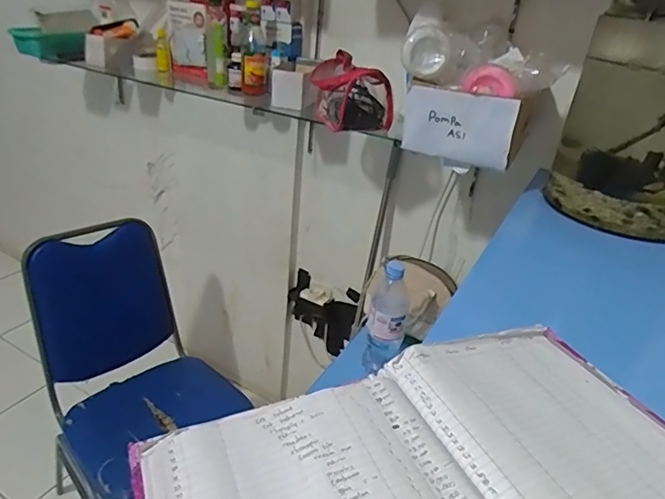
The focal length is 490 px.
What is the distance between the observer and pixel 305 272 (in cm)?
157.0

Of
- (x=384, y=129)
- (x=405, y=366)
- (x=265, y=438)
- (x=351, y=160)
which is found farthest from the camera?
(x=351, y=160)

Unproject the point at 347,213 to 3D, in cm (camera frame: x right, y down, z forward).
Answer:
(4.3, -10.3, 143.0)

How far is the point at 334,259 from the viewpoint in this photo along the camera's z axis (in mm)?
1486

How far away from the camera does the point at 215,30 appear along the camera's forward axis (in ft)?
3.995

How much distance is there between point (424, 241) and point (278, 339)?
0.758m

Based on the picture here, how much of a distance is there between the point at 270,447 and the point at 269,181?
1.307m

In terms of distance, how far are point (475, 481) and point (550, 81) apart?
31.07 inches

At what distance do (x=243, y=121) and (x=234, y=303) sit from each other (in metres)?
0.645

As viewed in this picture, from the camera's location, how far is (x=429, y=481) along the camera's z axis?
13.32 inches

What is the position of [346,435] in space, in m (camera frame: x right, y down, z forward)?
(0.010, 0.135, 0.359)

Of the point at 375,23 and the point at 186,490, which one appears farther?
the point at 375,23

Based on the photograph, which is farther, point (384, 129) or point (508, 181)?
point (508, 181)

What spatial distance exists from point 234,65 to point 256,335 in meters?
0.936

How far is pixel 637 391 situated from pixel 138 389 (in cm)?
116.5

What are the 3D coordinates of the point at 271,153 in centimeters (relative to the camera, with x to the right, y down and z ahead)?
(-18.7, -29.3, 150.8)

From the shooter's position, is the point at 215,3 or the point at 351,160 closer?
the point at 215,3

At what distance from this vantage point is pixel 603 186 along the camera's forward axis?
93.7 cm

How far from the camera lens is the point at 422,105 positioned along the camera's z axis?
0.866 m

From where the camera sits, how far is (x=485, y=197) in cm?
121.2

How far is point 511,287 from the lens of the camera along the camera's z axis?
1.001 metres

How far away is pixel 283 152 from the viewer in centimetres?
148.1

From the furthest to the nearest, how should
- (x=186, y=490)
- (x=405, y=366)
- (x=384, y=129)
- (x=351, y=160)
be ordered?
1. (x=351, y=160)
2. (x=384, y=129)
3. (x=405, y=366)
4. (x=186, y=490)
